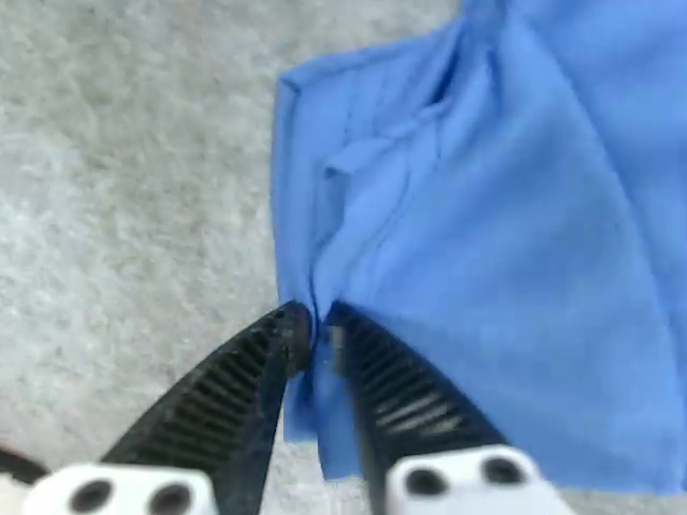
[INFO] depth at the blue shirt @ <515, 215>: 11.1 cm
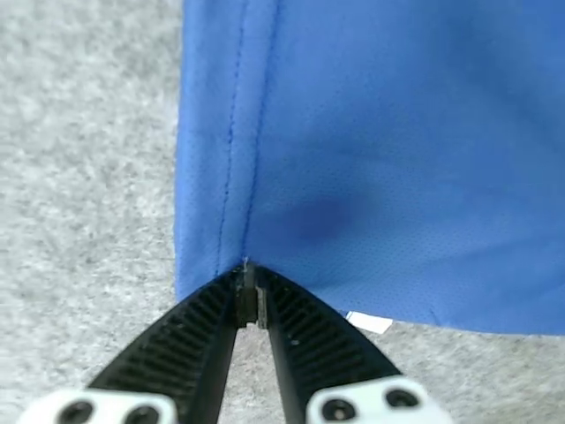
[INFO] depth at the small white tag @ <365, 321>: 14.4 cm
